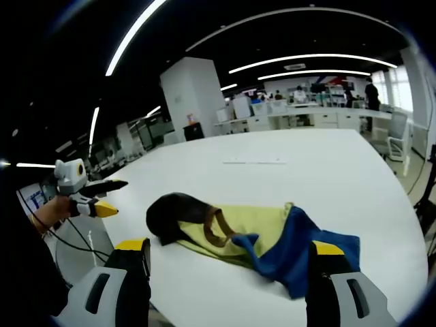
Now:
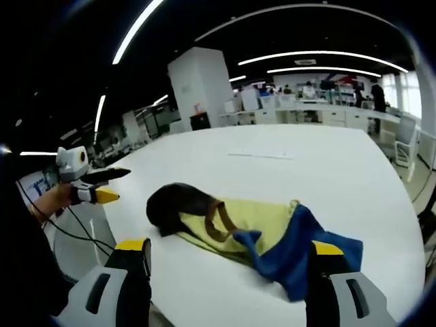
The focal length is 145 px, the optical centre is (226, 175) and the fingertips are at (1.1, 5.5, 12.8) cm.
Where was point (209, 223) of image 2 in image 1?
[208, 229]
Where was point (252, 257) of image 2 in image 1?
[251, 259]
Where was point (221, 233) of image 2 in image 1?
[220, 238]
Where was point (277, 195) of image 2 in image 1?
[272, 198]
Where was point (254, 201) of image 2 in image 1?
[251, 206]
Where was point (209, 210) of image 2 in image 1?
[207, 217]
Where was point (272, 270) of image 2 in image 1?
[271, 270]
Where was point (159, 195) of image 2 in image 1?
[157, 205]
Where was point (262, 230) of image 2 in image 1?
[259, 233]
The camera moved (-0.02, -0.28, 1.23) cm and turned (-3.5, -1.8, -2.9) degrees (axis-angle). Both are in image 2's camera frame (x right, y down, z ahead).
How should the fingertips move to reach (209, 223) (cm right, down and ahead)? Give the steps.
Same point in image 1: (208, 229)
Lens distortion: small
Corrected for the turn = (208, 229) rotated by (3.5, 1.8, 2.9) degrees = (211, 218)
Parallax in y = 218 - 223 = -5 px, too small to triangulate
Depth: about 28.6 cm
Right of the camera: about -3.4 cm
Down from the camera: about 9.9 cm
Offset = (right, down, depth) - fingertips = (-3.4, 9.9, 28.6) - (1.1, 5.5, 12.8) = (-4.5, 4.4, 15.8) cm
If I closed now, would that point be between the fingertips? no
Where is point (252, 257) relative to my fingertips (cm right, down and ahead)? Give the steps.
Same point in image 1: (251, 259)
Lens distortion: too large to triangulate
Depth: about 18.0 cm
Right of the camera: about 3.7 cm
Down from the camera: about 11.6 cm
Offset = (right, down, depth) - fingertips = (3.7, 11.6, 18.0) - (1.1, 5.5, 12.8) = (2.6, 6.1, 5.2) cm
If I closed now, would that point be between the fingertips? no
